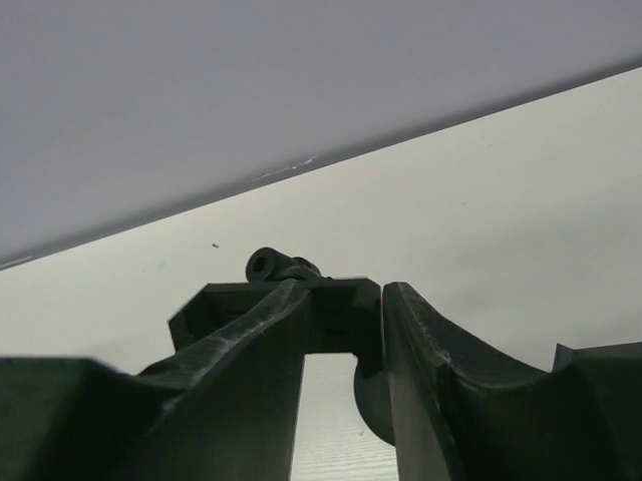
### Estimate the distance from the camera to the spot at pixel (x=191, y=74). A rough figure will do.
about 453 millimetres

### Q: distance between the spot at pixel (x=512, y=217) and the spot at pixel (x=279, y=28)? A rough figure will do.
about 295 millimetres

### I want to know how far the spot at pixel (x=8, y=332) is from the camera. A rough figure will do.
about 667 millimetres

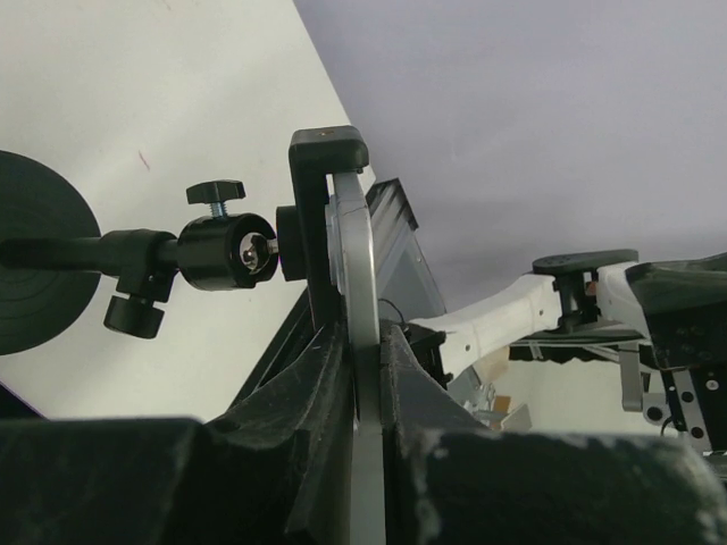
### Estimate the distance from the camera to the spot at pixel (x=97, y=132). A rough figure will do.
about 376 millimetres

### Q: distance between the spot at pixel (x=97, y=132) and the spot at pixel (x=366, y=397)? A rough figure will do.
about 351 millimetres

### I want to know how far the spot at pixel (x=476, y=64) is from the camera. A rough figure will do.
about 597 millimetres

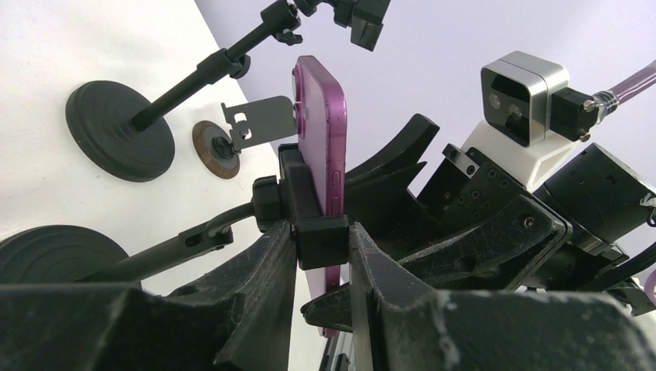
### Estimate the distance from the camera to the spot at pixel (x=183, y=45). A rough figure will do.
about 533 millimetres

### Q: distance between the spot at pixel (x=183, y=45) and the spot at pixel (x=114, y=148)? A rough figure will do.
about 289 millimetres

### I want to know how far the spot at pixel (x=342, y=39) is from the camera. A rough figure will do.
about 650 millimetres

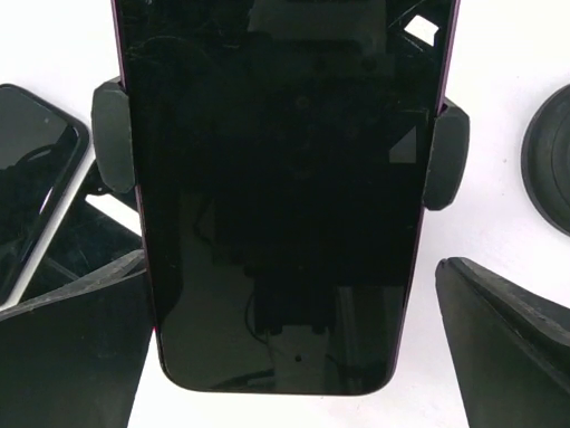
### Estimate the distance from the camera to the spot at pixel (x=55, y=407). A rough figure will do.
about 87 millimetres

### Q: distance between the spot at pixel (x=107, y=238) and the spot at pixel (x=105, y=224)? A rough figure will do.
about 10 millimetres

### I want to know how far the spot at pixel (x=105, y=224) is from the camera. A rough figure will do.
about 340 millimetres

